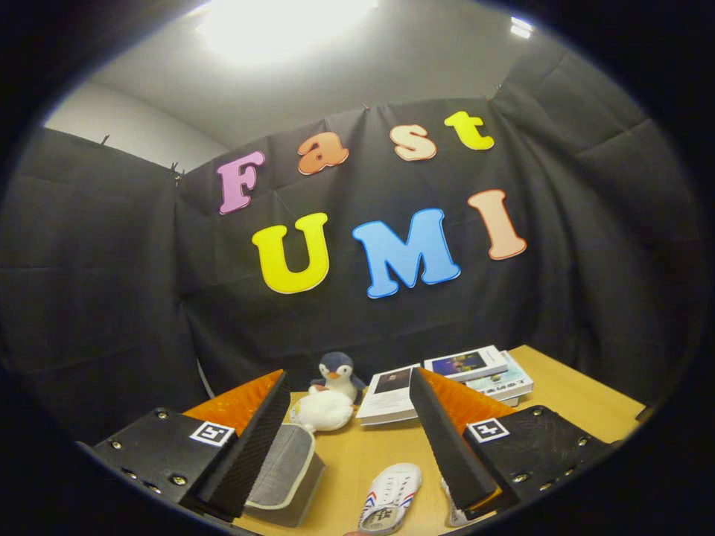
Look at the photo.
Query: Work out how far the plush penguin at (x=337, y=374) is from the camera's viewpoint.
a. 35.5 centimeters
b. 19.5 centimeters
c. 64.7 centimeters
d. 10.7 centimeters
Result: c.
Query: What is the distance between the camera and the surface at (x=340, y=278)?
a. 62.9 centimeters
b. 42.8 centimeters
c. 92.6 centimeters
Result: c.
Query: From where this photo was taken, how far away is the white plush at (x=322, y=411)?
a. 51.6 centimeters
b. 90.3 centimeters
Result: a.
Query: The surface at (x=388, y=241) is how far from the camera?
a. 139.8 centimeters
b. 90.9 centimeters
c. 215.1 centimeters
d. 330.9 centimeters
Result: b.
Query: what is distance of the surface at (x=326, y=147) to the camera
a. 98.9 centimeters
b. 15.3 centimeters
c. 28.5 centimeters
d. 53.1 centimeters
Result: a.
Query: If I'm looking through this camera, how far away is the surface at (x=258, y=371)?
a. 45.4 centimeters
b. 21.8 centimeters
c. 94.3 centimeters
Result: c.
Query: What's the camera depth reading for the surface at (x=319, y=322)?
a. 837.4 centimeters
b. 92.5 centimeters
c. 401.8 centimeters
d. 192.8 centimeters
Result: b.
